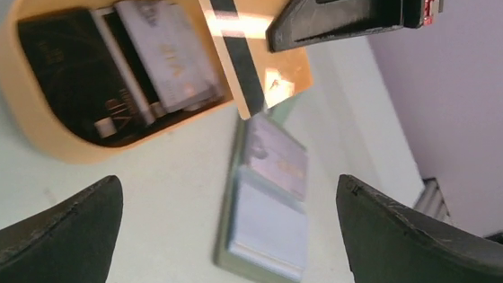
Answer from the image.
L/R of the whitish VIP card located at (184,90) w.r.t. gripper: Left
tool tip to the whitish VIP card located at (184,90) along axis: 13.1 centimeters
